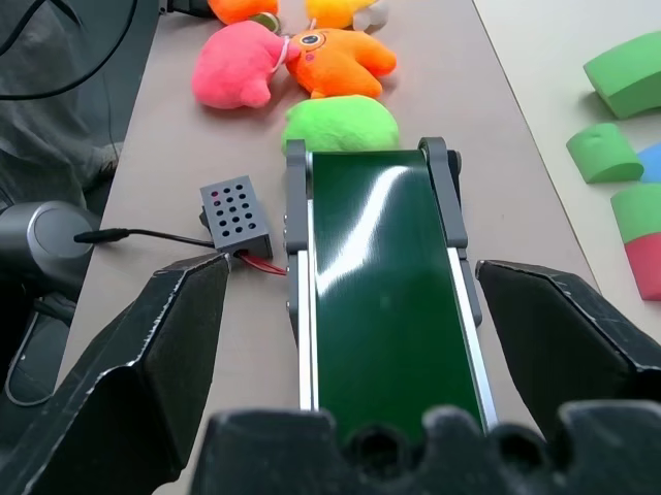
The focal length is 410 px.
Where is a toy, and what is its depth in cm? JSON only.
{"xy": [341, 62], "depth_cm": 38.7}
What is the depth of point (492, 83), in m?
0.44
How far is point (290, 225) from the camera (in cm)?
25.7
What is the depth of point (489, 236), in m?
0.33
